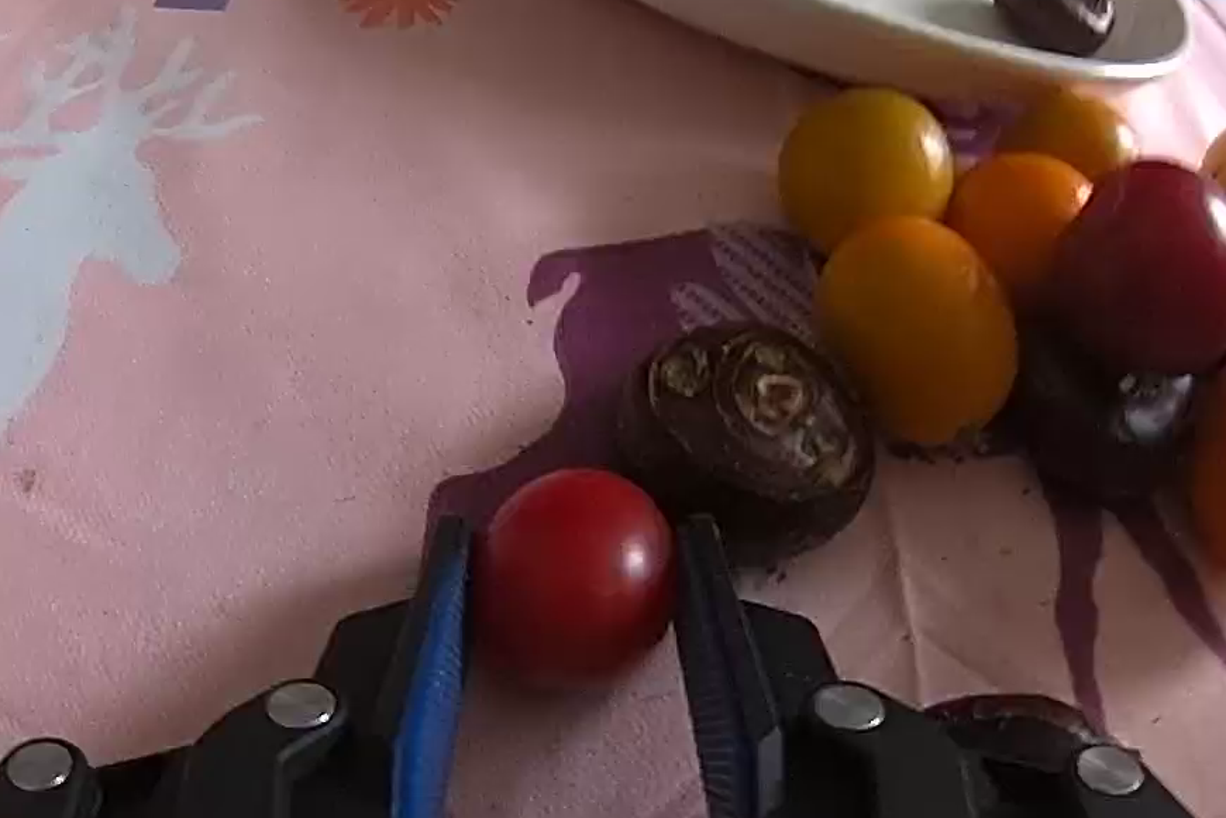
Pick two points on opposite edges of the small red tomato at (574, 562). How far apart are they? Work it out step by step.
True span ≈ 2.9 cm
Opposite edges: (574, 468), (574, 686)
Span in pixels = 686 − 468 = 218 px
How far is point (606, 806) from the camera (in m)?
0.107
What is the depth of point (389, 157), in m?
0.184
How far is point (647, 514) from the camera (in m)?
0.112
